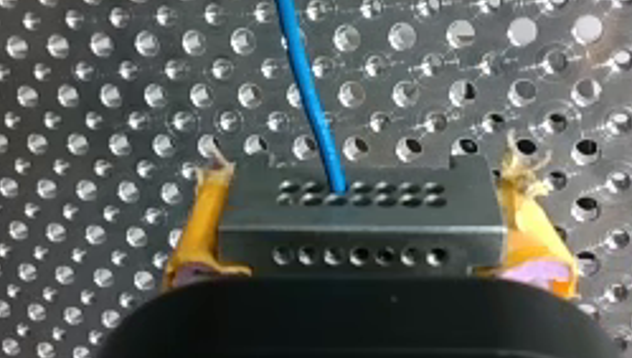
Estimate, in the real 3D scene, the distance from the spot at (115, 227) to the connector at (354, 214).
About 227 mm.
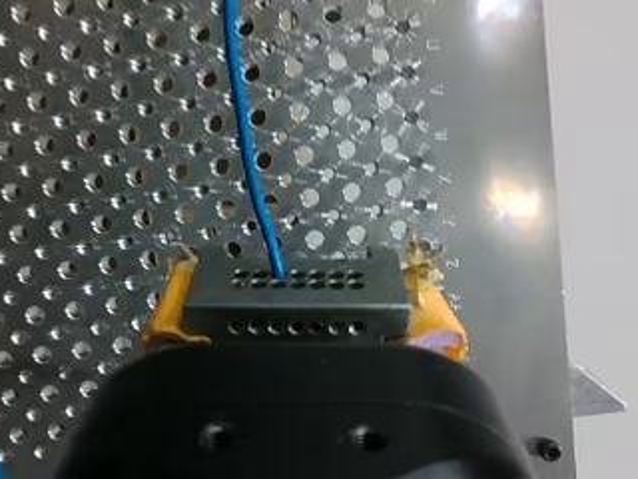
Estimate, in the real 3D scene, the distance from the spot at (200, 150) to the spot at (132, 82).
About 43 mm.
